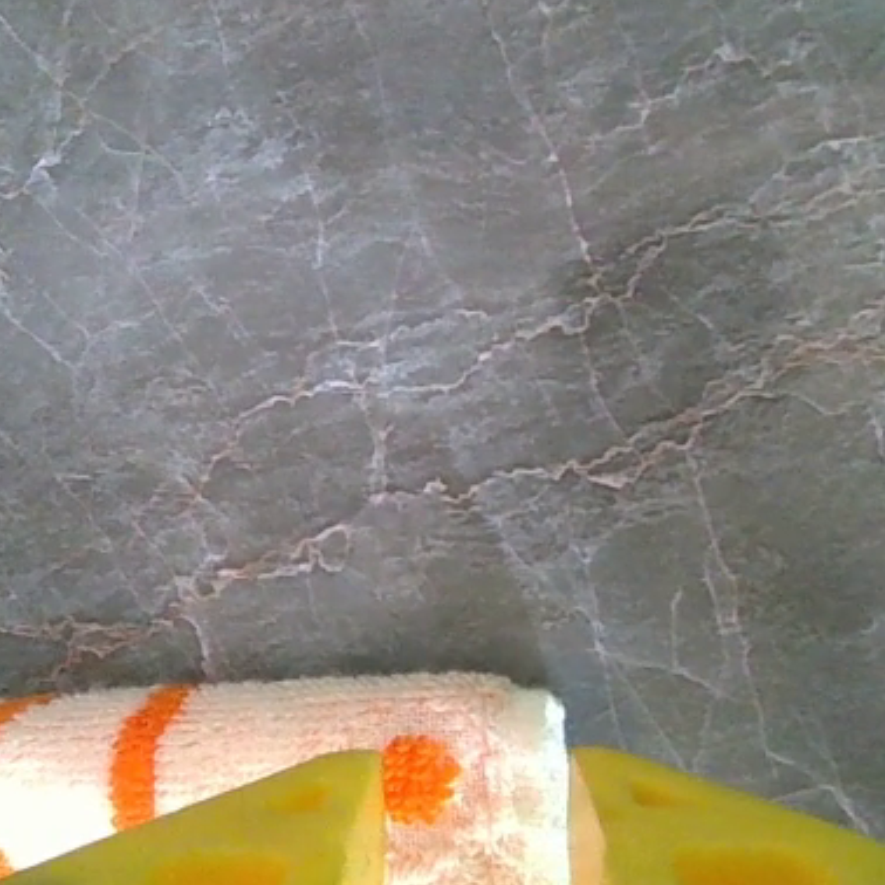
Q: Where does the towel @ (66, 794) sit laterally compared with the fingertips? Answer in a sentence.
A: Laterally, the towel @ (66, 794) lies away from the gripper tips by 5.3 cm to the left.
Q: Where is the towel @ (66, 794) vertically relative to where my hand is pointing, in the wrist camera image? Answer in a sentence.
A: In the gripper's own frame, the towel @ (66, 794)'s up/down displacement from the approach line is 2.0 cm down.
Q: how far till the fingertips are even with the towel @ (66, 794)
Answer in a sentence.
A: Counting only the direction the gripper points, the towel @ (66, 794) is ahead of the jaw tips by 1.8 cm.
